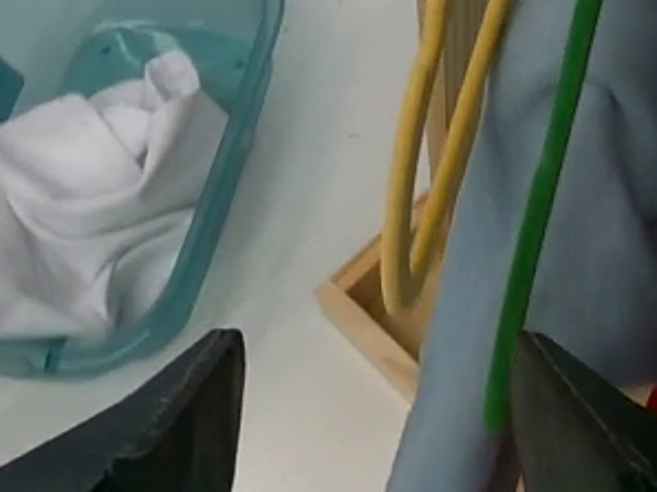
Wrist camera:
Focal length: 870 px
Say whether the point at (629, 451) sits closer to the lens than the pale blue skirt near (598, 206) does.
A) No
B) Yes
B
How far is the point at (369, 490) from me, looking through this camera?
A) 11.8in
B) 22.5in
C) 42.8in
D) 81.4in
B
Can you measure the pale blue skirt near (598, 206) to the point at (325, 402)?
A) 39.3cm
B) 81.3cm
A
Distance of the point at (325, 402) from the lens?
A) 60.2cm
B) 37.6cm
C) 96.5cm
A
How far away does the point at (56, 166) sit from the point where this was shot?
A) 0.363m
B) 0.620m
B
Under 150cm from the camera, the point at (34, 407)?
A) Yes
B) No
A
